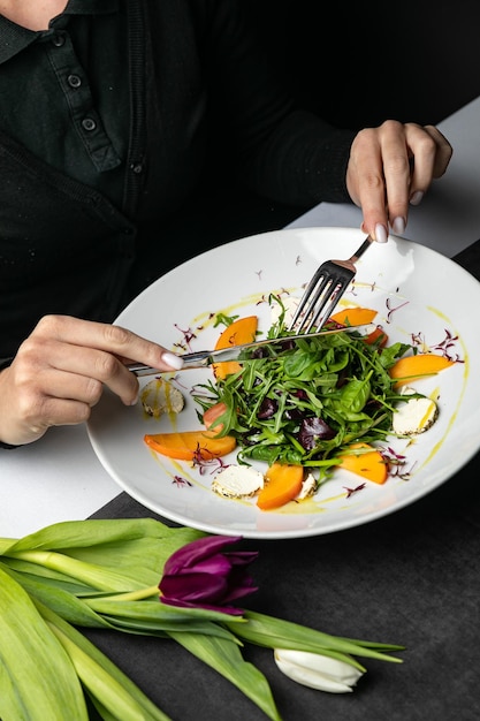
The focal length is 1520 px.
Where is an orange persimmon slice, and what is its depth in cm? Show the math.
Location: (191, 445)
Endpoints: (145, 442), (235, 446)
Size in pixels = √((235 − 145)² + (446 − 442)²) = 90 px
True size ≈ 6.7 cm
Depth = focal length × true size ÷ size in pixels = 1520 × 6.7 ÷ 90 = 113.2 cm
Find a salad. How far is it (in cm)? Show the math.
Location: (306, 407)
Endpoints: (154, 448), (451, 363)
Size in pixels = √((451 − 154)² + (448 − 363)²) = 309 px
True size ≈ 22.9 cm
Depth = focal length × true size ÷ size in pixels = 1520 × 22.9 ÷ 309 = 112.6 cm
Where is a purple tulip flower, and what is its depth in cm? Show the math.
Location: (207, 575)
Endpoints: (159, 585), (257, 555)
Size in pixels = √((257 − 159)² + (585 − 555)²) = 102 px
True size ≈ 6.8 cm
Depth = focal length × true size ÷ size in pixels = 1520 × 6.8 ÷ 102 = 101.3 cm
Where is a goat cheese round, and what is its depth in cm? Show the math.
Location: (237, 482)
Endpoints: (212, 484), (263, 479)
Size in pixels = √((263 − 212)² + (484 − 479)²) = 51 px
True size ≈ 3.7 cm
Depth = focal length × true size ÷ size in pixels = 1520 × 3.7 ÷ 51 = 110.3 cm
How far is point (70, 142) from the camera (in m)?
1.378
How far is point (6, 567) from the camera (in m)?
1.090
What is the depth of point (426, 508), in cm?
110.9
